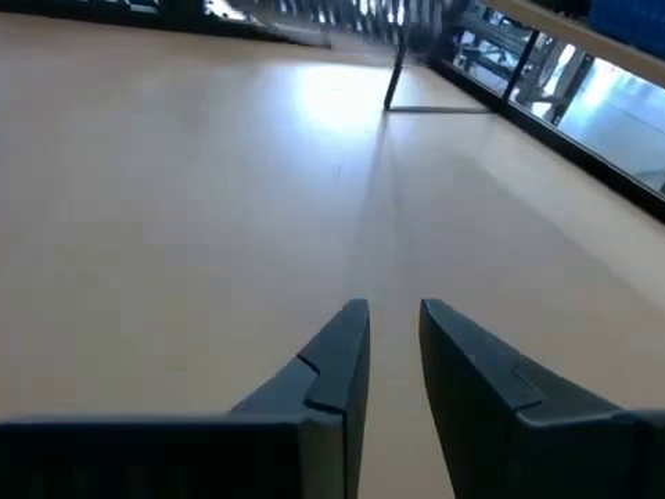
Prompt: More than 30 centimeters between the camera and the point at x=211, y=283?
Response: Nope

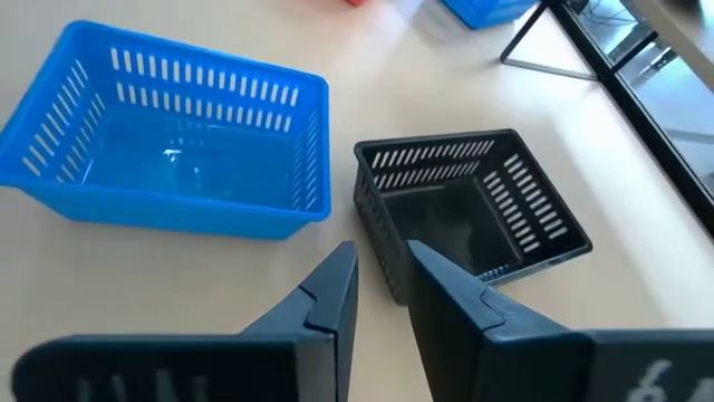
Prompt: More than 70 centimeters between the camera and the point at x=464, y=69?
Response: Nope

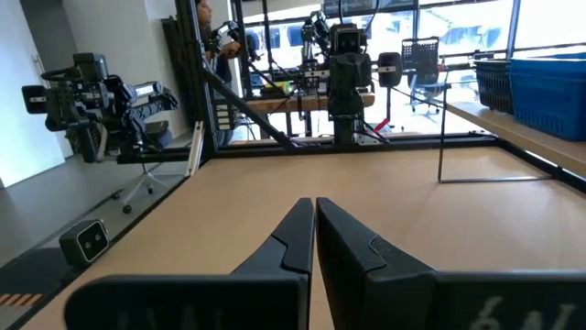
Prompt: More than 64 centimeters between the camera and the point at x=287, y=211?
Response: Nope

